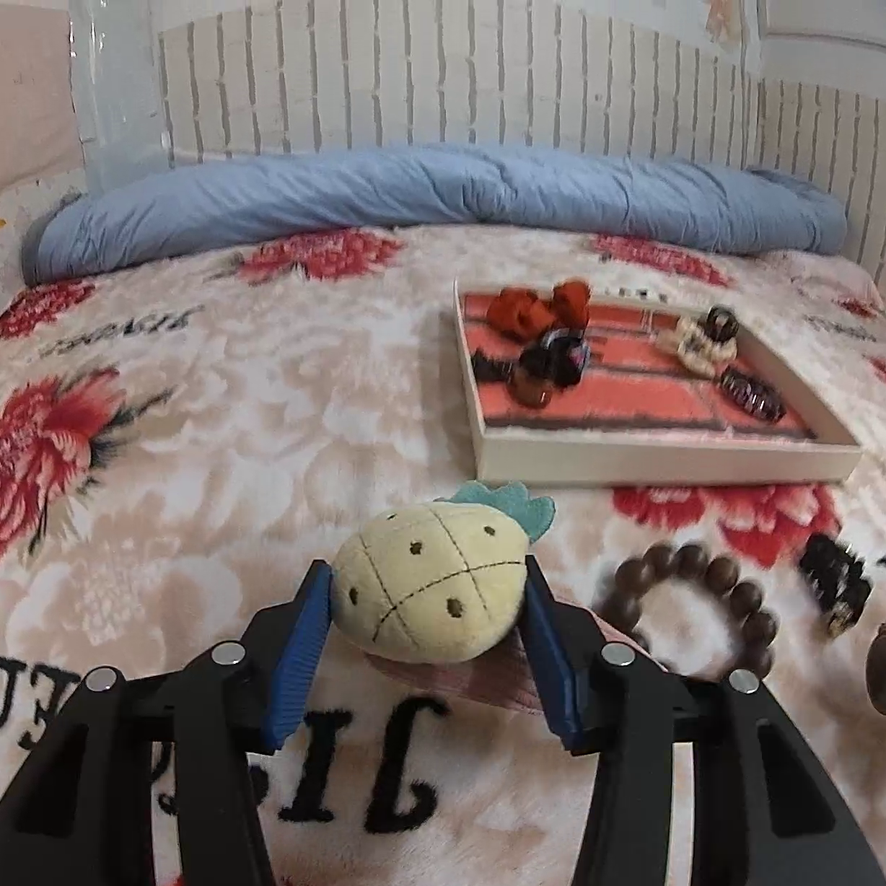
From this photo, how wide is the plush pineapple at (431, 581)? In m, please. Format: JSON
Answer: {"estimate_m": 0.050}
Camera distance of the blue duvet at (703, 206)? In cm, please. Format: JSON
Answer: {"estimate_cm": 70.1}
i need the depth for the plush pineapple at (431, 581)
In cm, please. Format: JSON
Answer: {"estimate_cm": 10.4}
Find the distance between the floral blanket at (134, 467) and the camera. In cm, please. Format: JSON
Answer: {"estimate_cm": 25.2}
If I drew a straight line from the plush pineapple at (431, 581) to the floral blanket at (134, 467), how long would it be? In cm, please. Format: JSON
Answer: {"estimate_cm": 24.3}
